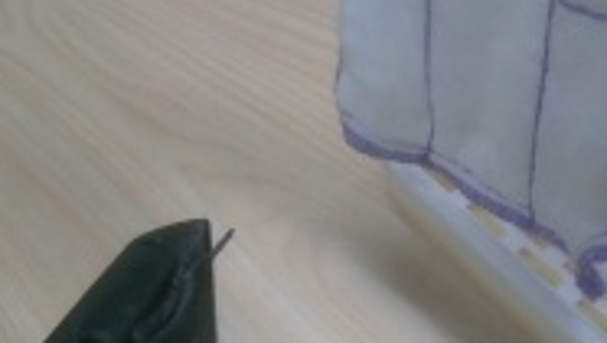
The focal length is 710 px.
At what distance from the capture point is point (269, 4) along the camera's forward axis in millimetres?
450

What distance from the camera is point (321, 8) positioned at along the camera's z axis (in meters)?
0.44

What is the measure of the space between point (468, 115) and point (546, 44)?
0.149 ft

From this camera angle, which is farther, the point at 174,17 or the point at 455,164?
the point at 174,17

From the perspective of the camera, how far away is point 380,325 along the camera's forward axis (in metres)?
0.28

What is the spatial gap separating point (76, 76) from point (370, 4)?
0.25 metres

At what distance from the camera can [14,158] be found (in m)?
0.39

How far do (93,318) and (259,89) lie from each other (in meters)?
0.33

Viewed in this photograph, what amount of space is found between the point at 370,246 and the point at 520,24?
13.3 cm

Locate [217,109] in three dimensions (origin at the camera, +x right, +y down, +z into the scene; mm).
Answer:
(-45, -33, 389)

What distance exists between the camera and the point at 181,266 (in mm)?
86

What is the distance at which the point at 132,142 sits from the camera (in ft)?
1.26

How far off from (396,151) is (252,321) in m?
0.09

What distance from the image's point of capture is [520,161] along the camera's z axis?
0.23 metres

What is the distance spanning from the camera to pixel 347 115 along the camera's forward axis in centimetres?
27.0

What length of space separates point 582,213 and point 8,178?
293 mm

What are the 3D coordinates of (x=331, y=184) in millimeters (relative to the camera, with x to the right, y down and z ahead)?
(14, 7, 336)

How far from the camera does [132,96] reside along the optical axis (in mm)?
412

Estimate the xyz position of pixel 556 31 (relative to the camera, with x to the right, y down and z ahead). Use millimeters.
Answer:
(69, -38, 192)
